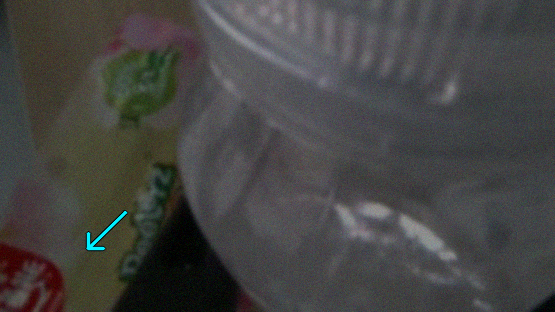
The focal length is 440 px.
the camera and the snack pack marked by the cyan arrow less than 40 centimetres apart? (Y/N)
Y

